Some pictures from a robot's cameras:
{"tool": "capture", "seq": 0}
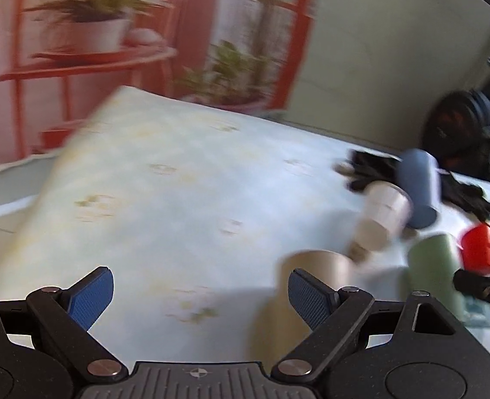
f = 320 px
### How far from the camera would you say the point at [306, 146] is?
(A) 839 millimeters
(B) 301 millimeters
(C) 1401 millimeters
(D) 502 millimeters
D

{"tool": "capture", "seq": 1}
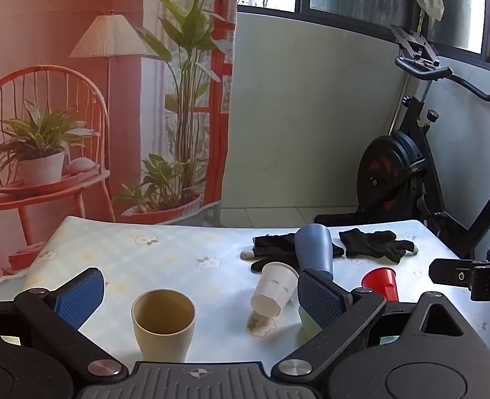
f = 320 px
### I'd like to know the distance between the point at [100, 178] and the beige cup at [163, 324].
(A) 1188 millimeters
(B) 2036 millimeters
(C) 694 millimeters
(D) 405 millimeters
C

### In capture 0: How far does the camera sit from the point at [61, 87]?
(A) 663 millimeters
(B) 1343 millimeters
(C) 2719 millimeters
A

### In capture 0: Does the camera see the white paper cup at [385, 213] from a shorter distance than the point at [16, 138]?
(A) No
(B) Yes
B

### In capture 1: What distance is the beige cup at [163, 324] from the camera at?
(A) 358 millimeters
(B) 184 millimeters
A

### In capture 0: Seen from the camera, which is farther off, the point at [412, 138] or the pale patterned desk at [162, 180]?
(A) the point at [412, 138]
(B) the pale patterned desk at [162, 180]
A

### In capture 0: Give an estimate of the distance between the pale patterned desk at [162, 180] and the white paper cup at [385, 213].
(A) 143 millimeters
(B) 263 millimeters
B

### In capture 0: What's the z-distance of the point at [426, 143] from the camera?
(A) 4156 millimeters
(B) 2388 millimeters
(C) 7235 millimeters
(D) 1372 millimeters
D

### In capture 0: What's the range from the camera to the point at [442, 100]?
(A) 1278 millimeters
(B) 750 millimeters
A

